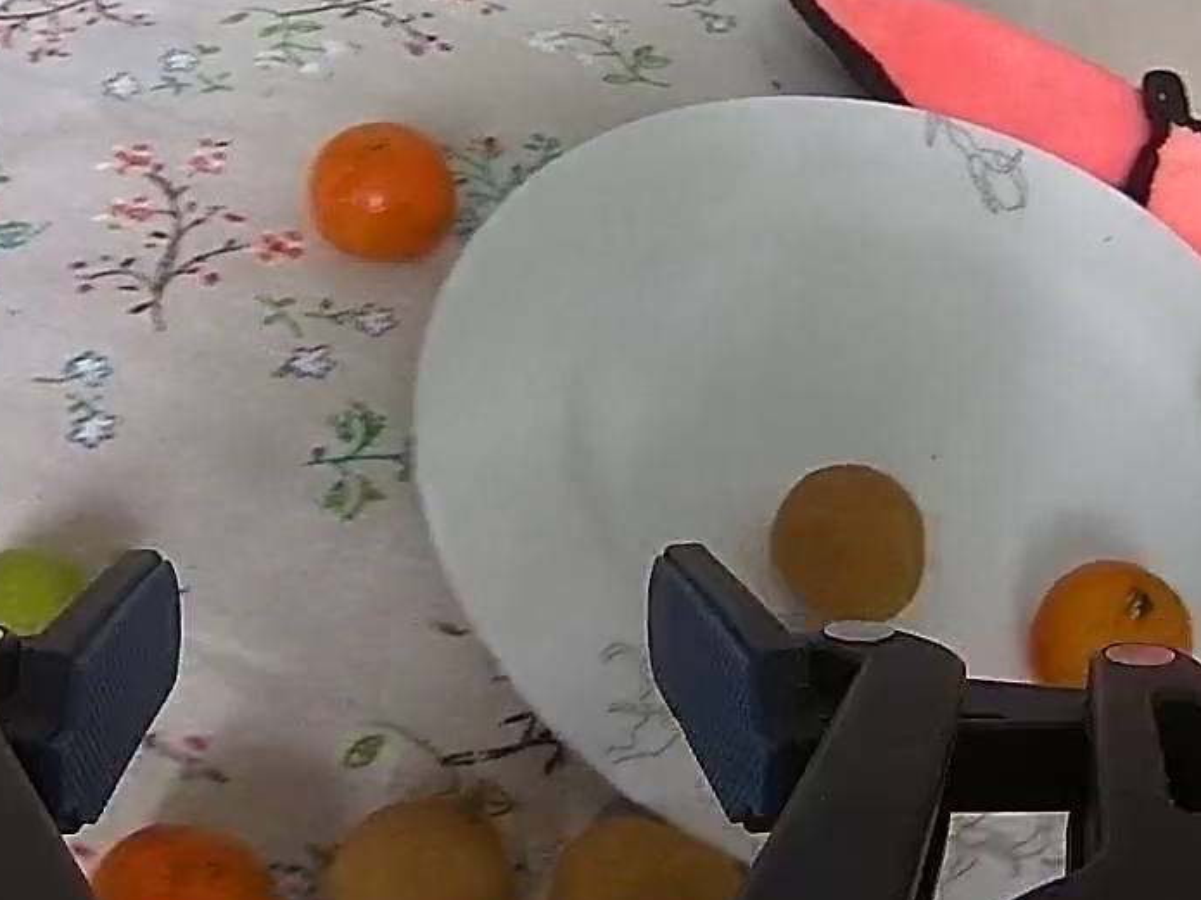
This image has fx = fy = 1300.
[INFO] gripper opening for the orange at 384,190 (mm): 32
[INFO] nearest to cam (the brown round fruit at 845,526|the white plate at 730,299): brown round fruit
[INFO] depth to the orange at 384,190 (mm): 279
